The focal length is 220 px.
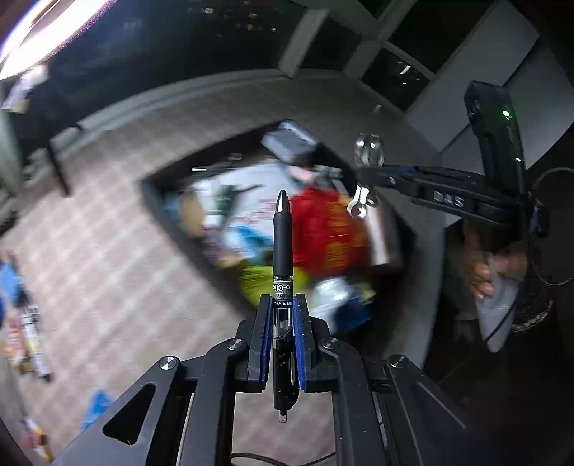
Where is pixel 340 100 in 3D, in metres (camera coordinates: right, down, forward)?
(0.193, -0.486, 0.627)

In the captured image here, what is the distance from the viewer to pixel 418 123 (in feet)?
3.455

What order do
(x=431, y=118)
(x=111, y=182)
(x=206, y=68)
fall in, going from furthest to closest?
(x=431, y=118), (x=206, y=68), (x=111, y=182)

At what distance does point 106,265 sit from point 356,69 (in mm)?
1376

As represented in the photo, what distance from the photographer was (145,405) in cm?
4.5

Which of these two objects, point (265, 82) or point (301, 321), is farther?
point (265, 82)

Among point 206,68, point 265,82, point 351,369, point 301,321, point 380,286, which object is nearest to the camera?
point 351,369

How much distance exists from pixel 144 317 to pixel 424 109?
156.6 cm

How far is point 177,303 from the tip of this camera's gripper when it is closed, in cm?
13.8

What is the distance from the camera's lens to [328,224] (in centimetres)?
24.2

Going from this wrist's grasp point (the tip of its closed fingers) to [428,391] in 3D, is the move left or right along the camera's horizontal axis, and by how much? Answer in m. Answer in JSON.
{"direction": "right", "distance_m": 0.046}

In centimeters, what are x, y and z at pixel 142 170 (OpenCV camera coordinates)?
(-20.3, -10.3, 25.8)

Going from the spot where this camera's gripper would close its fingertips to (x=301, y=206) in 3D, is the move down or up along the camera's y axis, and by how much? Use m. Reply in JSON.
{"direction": "up", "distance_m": 0.074}

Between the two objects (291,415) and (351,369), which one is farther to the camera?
(291,415)

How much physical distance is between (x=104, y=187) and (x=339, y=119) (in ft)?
1.891

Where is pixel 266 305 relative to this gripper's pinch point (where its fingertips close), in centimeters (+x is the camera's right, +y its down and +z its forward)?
(-0.9, -0.3, -2.6)

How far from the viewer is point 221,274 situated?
0.671 ft

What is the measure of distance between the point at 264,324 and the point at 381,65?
1431 millimetres

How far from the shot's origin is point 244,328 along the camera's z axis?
0.295ft

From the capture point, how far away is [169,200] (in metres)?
0.247

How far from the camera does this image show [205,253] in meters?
0.204

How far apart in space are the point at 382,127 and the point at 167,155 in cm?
69.2

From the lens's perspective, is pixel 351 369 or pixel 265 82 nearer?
pixel 351 369

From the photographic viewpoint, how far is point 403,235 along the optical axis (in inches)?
13.75

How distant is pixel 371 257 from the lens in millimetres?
260

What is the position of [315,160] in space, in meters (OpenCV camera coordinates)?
(0.053, -0.137, 0.356)

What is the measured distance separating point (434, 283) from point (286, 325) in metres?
0.404
